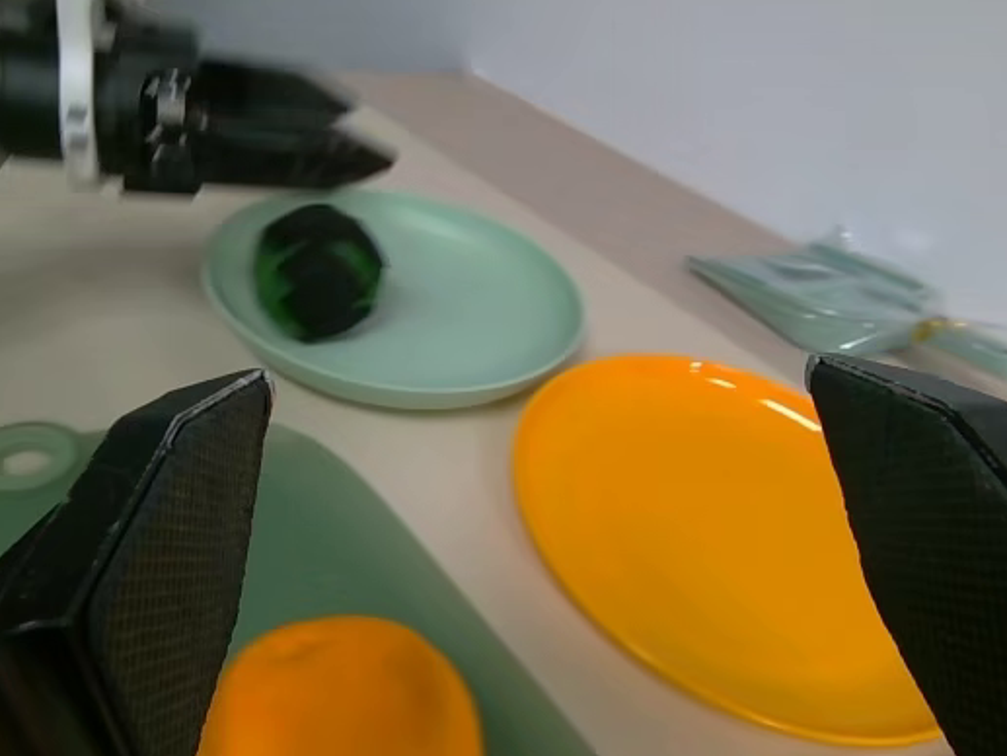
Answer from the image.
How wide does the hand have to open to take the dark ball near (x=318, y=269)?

To grasp the dark ball near (x=318, y=269), the gripper must open about 6.2 cm.

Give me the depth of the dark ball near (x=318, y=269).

In camera coordinates, the dark ball near (x=318, y=269) has a depth of 37.7 cm.

